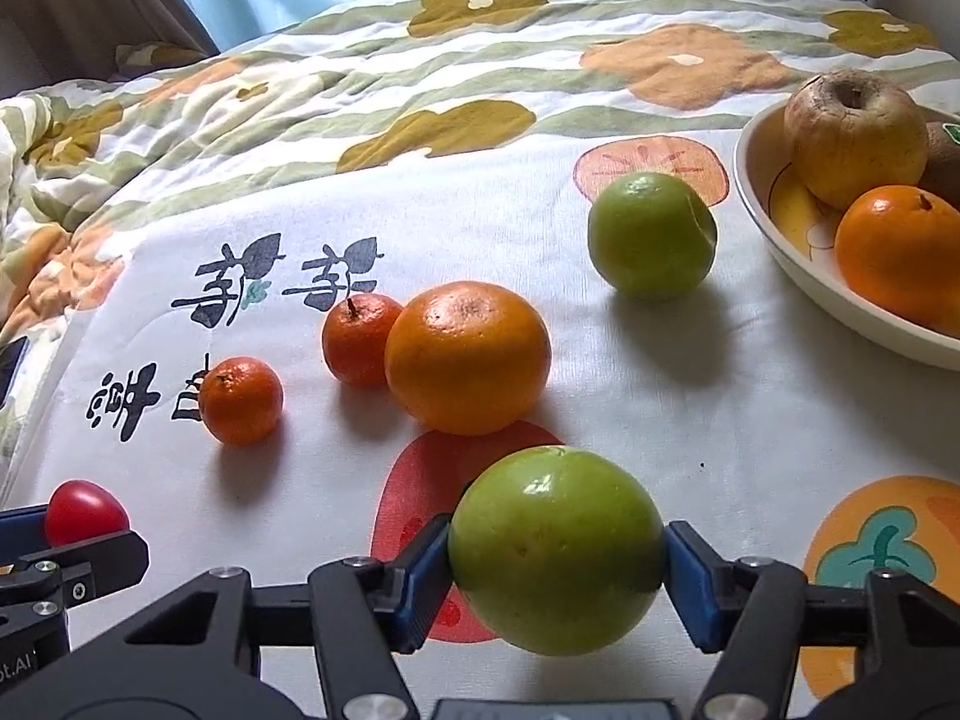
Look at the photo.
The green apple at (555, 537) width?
4.6 centimetres
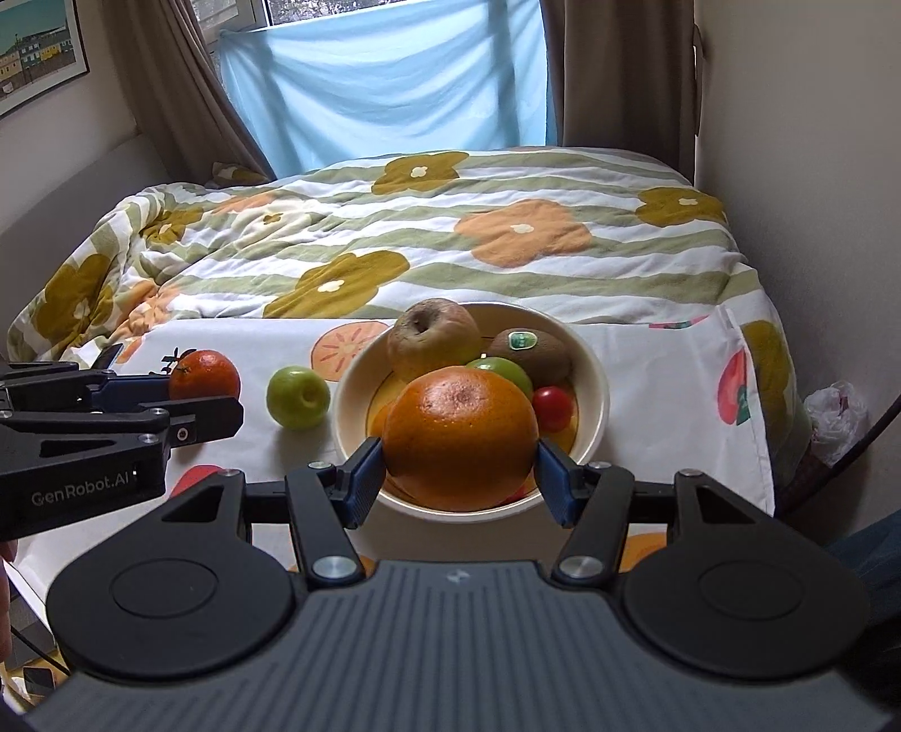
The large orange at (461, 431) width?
4.9 centimetres
